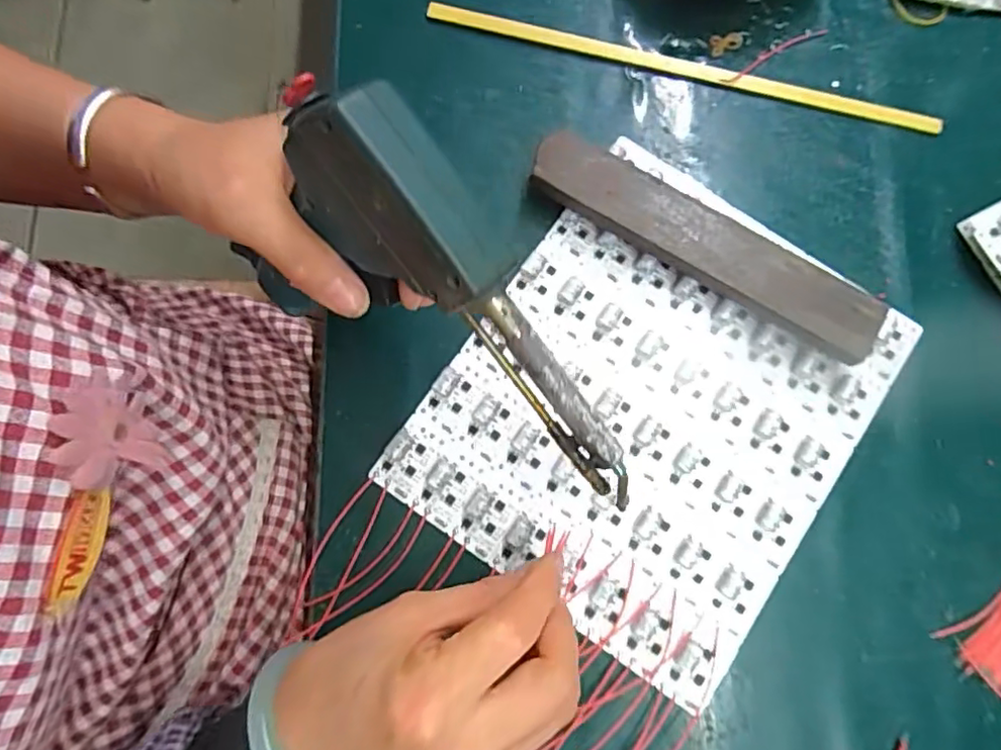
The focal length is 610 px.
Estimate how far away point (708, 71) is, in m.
0.36
